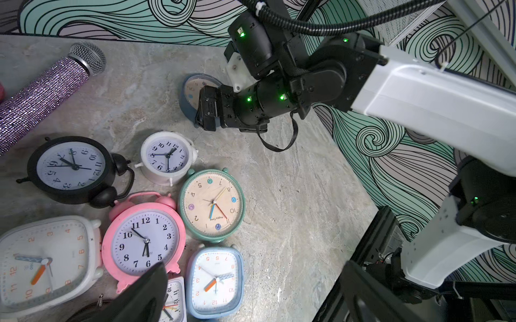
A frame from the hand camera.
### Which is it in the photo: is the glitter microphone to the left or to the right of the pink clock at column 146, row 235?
left

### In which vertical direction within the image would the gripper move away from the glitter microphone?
down

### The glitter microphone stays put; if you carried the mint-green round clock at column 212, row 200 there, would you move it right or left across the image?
left

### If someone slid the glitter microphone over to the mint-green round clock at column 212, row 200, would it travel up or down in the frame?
down

